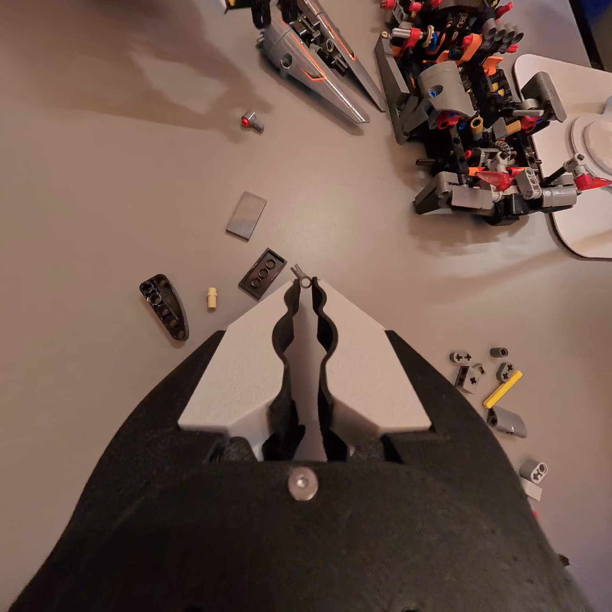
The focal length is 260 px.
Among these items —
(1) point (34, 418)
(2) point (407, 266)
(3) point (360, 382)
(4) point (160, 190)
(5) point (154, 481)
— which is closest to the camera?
(5) point (154, 481)

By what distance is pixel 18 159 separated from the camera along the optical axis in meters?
0.152

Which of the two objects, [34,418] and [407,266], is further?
[407,266]

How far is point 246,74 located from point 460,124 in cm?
16.7

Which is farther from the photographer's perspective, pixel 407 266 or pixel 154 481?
pixel 407 266

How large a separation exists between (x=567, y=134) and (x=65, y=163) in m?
0.425

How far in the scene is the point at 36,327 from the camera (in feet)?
0.448

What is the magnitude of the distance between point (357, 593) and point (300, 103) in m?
0.261

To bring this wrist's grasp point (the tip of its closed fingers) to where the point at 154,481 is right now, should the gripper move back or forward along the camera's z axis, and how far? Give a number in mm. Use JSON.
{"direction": "back", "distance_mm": 100}

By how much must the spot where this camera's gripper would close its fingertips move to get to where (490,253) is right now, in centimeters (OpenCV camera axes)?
(14.9, -2.7, 5.6)

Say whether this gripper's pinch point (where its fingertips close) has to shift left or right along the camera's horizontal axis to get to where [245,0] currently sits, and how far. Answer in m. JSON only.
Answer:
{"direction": "left", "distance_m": 0.033}

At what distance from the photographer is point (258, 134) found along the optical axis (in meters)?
0.189

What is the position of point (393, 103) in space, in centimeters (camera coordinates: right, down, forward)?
(7.3, -16.8, 21.4)

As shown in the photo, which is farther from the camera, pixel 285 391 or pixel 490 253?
pixel 490 253

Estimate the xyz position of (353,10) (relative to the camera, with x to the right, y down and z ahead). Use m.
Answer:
(0.044, -0.271, 0.236)

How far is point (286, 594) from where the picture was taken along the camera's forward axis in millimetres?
37

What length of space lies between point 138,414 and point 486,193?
229mm

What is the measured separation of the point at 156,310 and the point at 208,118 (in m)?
0.143

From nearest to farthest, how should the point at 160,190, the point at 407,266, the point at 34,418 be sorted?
the point at 34,418 < the point at 160,190 < the point at 407,266

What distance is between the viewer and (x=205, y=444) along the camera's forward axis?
5.9cm

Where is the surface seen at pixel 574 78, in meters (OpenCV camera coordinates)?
(0.288, -0.244, 0.275)

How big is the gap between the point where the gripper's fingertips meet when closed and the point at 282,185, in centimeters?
8.0

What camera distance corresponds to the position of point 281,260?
0.170 meters

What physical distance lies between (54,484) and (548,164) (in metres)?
0.426

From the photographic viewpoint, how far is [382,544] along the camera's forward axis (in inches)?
1.66

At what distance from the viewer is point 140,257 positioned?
0.508 feet

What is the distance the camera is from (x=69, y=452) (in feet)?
0.420
